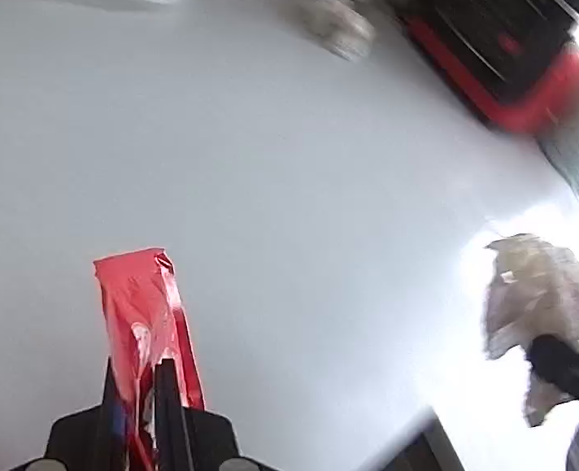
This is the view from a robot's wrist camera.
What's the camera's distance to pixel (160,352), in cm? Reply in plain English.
Pixel (160,352) is at a depth of 11.9 centimeters.

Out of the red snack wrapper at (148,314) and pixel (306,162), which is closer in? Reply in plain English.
Comparing how far the red snack wrapper at (148,314) and pixel (306,162) are from the camera, the nearer is the red snack wrapper at (148,314).

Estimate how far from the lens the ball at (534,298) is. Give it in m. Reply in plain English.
Seen from the camera, the ball at (534,298) lies at a depth of 0.191 meters.

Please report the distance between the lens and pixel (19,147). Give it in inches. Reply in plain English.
Pixel (19,147) has a depth from the camera of 10.2 inches.

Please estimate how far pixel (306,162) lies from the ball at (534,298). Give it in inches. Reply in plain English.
From pixel (306,162) to the ball at (534,298) it is 8.4 inches.

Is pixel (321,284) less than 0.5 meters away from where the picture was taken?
yes

